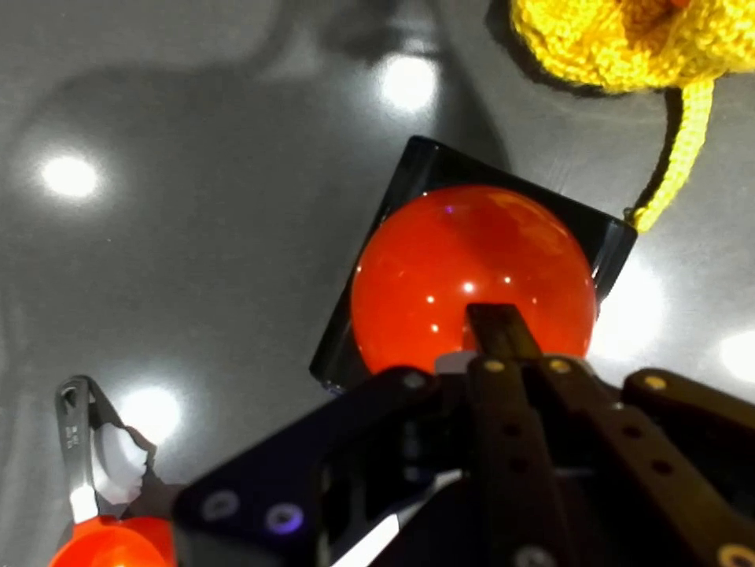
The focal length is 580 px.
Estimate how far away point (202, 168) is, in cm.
31.2
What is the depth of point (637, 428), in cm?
9.8
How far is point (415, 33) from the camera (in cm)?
29.8
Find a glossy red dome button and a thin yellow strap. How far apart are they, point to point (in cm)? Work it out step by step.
Glossy red dome button: pixel (473, 246), depth ≈ 18.9 cm
Thin yellow strap: pixel (697, 93), depth ≈ 27.0 cm
Gap across the image ≈ 13.9 cm
Depth gap = 27.0 - 18.9 = 8.1 cm
Distance = √(gap across the image² + depth gap²) = √(13.9² + 8.1²) = 16.1 cm
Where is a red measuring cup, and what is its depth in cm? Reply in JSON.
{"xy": [113, 542], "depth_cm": 29.4}
